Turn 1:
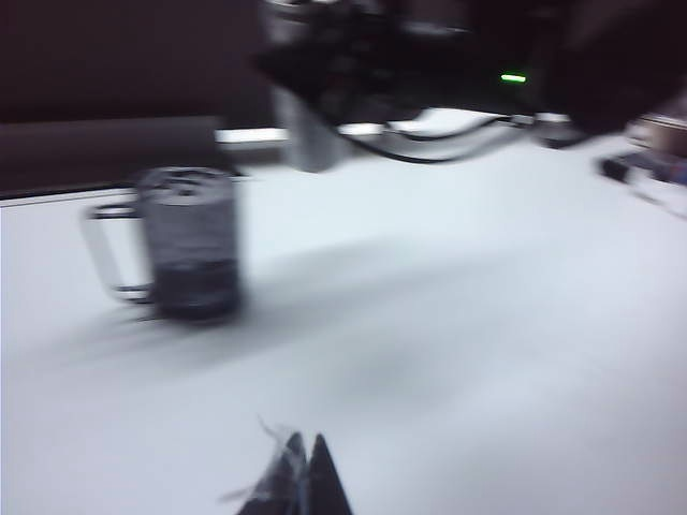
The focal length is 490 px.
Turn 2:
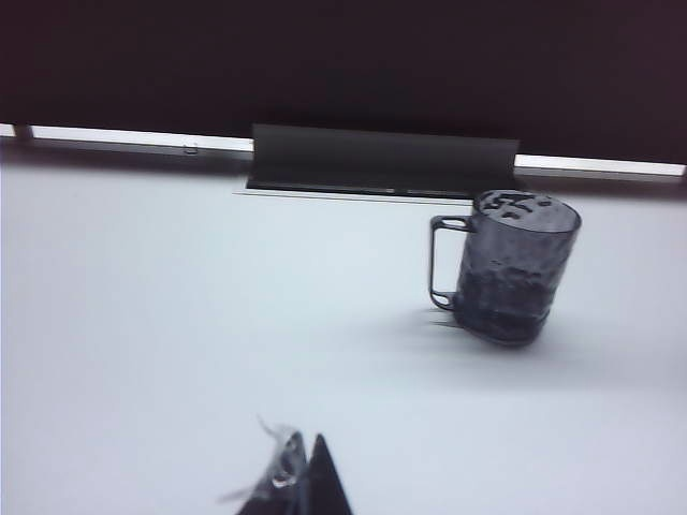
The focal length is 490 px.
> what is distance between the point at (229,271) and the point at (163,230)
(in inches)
4.0 inches
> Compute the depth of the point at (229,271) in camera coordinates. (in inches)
17.2 inches
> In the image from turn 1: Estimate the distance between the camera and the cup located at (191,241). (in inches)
13.3 inches
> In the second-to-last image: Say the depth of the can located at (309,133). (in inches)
15.9 inches
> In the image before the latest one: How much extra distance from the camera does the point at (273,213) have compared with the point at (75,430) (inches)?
11.0 inches
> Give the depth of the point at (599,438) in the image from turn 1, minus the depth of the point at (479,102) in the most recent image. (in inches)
-14.0 inches
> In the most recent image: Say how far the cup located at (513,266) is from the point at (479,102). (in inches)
15.6 inches
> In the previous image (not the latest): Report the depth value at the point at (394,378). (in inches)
13.5 inches
